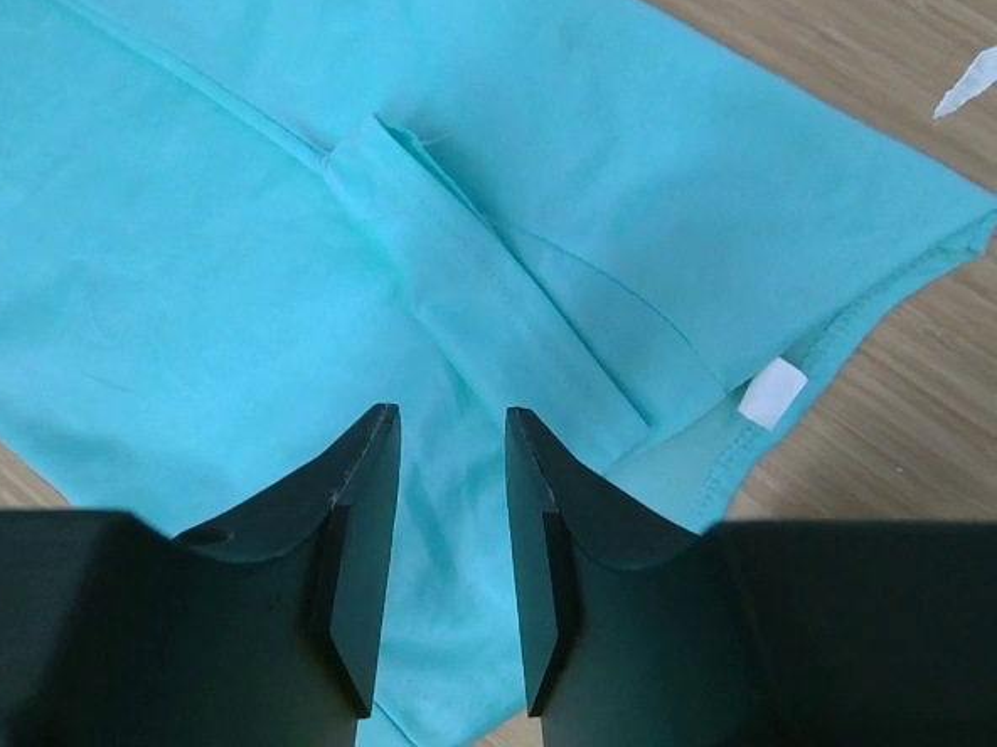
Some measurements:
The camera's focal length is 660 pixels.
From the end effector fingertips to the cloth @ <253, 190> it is 191 mm.
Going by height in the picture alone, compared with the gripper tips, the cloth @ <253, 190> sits higher.
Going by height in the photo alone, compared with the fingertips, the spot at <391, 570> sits lower.
